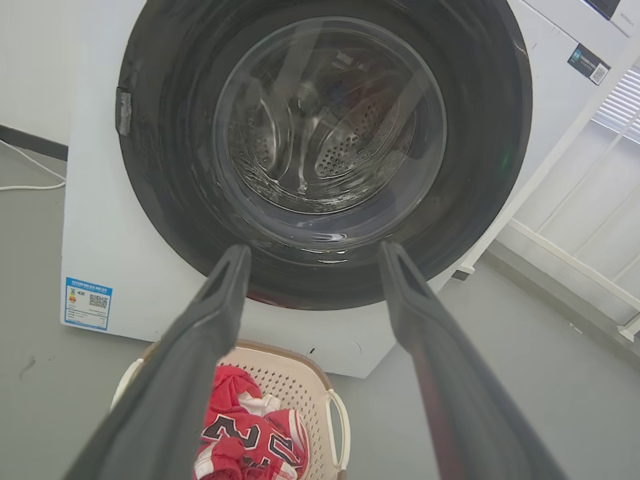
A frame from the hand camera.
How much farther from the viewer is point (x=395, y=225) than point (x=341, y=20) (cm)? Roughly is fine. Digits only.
15
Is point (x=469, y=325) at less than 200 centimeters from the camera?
Yes.
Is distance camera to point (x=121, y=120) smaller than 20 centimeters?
No.
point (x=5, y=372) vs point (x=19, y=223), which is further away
point (x=19, y=223)
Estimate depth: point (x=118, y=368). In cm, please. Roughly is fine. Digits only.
58
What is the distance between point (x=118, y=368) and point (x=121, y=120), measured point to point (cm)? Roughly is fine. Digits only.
44
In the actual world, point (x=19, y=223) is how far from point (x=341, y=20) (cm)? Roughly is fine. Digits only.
84
